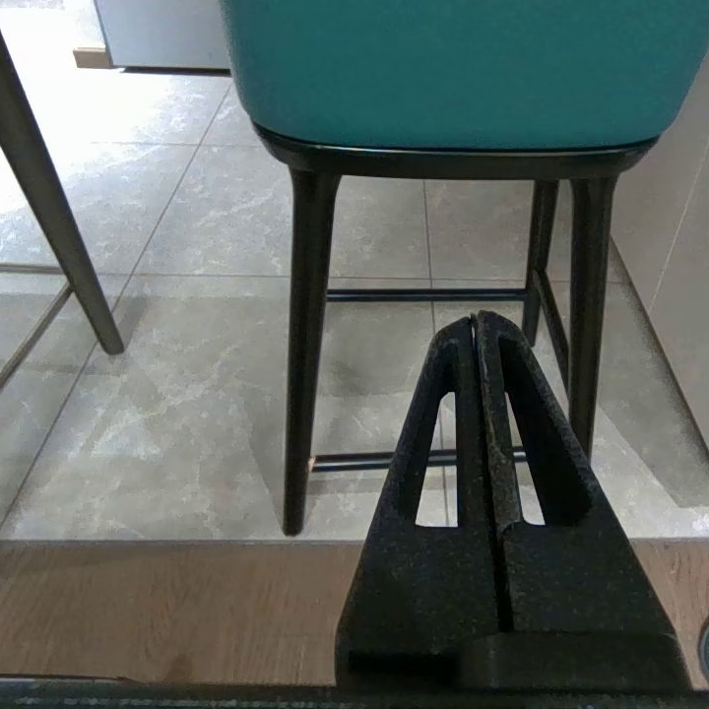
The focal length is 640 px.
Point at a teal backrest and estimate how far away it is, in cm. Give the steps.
Position in the image: (483, 75)
Endpoints: (234, 74), (693, 74)
Size in the image = 693 - 234 = 459 px
True size ≈ 35.8 cm
Depth = focal length × true size / size in the image = 640 × 35.8 / 459 = 49.9 cm
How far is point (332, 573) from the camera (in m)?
0.841
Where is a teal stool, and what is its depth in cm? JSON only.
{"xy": [422, 90], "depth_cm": 47.2}
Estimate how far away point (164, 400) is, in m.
1.055
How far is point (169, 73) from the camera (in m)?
2.093
